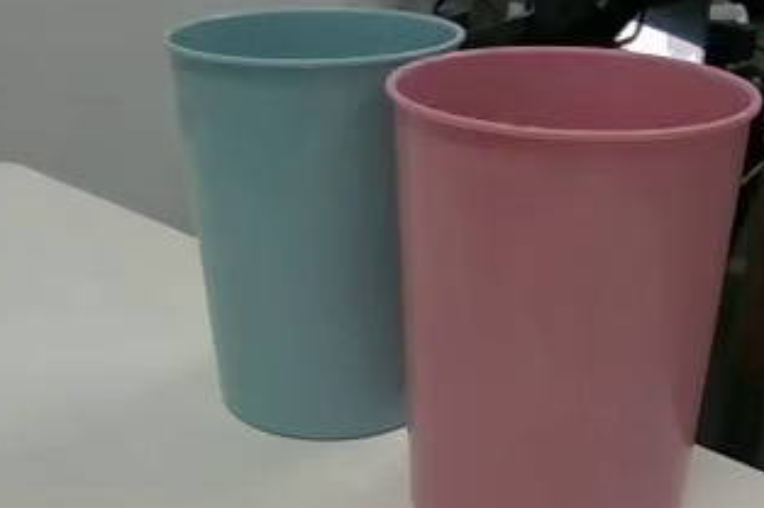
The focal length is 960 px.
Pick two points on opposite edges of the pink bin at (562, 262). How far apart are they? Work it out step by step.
Real size: about 14.1 cm
Edge pixels: (406, 312), (716, 312)
Apparent size = 716 - 406 = 310 px
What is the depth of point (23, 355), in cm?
65.8
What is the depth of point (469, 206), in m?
0.386
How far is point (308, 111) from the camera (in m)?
0.467
